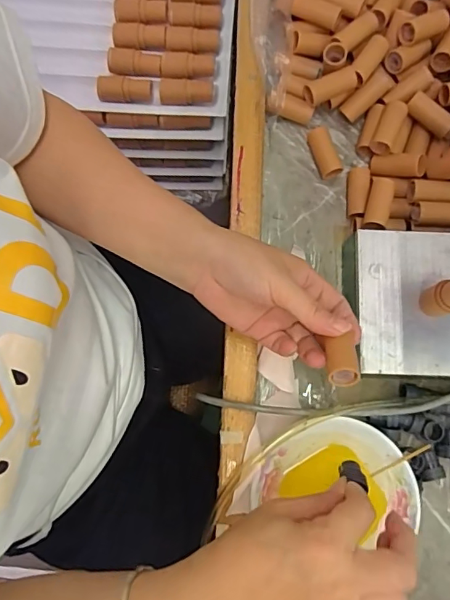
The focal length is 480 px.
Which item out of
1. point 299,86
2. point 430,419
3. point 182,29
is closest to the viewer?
point 430,419

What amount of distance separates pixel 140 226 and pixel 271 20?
0.834 ft

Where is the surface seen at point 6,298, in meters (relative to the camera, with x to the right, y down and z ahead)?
(-0.112, -0.001, 0.246)

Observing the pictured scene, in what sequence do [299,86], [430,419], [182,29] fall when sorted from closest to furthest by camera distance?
[430,419]
[299,86]
[182,29]

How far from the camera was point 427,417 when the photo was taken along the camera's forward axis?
420 mm

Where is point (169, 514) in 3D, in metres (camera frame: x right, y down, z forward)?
(-0.056, 0.216, 0.485)

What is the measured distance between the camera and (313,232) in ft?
1.52

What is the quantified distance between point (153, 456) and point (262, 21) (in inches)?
18.41

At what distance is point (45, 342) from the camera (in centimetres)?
27.7

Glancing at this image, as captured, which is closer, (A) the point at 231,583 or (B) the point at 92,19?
(A) the point at 231,583

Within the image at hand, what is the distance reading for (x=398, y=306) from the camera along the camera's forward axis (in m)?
0.40

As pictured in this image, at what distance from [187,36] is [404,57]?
0.23 metres

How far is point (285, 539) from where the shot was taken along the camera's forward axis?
0.30m

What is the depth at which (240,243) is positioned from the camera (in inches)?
13.42

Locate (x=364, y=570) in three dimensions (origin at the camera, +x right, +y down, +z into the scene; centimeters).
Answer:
(8.4, 16.2, 28.9)

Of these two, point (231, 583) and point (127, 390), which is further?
point (127, 390)

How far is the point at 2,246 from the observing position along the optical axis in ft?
0.80

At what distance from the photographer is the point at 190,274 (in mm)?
355

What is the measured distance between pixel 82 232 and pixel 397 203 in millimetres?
285

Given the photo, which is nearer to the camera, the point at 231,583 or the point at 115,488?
the point at 231,583

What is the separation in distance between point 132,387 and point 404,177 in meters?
0.32

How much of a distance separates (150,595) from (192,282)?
21.1 cm

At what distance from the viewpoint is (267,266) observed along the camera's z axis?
333 mm
